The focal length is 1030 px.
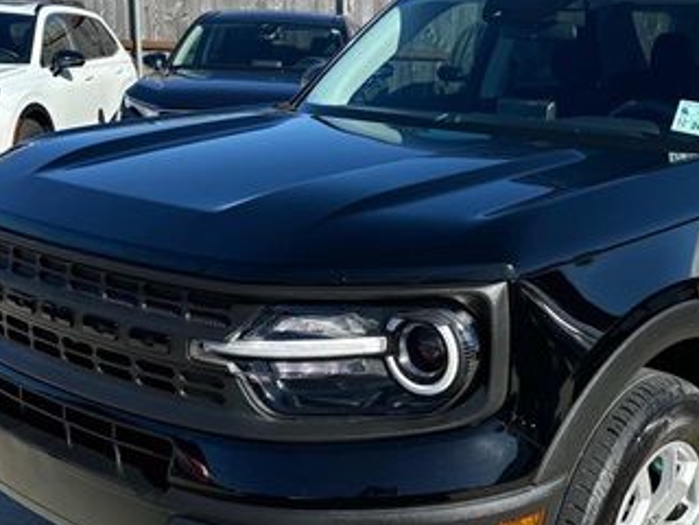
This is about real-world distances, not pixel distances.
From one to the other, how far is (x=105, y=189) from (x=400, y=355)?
88cm

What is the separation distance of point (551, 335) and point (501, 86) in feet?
4.88

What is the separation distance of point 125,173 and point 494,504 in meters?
1.25

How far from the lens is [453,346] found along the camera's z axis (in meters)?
2.03

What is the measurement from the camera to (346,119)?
348cm

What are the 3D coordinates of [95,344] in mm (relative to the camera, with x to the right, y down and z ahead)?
(-553, 180, 2343)

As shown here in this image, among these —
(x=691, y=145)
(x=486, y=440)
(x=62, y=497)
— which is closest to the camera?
(x=486, y=440)

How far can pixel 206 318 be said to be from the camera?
2.15 meters

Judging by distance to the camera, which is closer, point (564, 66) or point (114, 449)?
point (114, 449)

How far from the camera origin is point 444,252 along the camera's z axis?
207cm

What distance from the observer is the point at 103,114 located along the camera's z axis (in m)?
10.2

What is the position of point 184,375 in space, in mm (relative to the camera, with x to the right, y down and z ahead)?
(-337, 233, 2184)

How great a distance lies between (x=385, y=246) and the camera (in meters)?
2.09

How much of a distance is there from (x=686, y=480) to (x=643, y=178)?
0.81 meters

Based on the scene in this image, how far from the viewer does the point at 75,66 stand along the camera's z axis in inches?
365

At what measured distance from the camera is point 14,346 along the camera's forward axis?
8.54 ft

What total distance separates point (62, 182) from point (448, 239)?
1.05 meters

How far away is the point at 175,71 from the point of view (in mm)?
9339

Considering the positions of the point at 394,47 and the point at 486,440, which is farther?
the point at 394,47

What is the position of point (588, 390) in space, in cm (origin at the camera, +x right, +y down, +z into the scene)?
(51, 27, 217)

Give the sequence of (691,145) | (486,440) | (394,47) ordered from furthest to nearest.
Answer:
(394,47) → (691,145) → (486,440)

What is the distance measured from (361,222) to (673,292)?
817mm

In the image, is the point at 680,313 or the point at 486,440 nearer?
the point at 486,440
